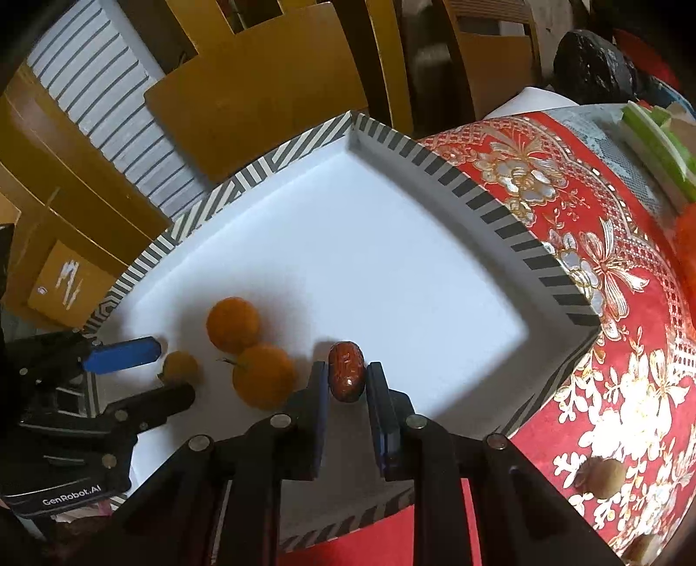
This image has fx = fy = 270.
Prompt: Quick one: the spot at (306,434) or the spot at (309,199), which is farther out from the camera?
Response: spot at (309,199)

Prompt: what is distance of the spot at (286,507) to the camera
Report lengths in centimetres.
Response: 11.4

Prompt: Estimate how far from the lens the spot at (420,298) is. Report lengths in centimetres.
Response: 14.3

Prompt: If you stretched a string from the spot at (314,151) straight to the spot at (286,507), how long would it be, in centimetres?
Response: 24.9

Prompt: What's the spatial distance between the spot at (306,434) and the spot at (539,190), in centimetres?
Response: 22.0

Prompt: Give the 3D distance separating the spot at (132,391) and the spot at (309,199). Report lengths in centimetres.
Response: 22.3

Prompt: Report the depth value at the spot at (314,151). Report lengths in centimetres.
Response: 19.2

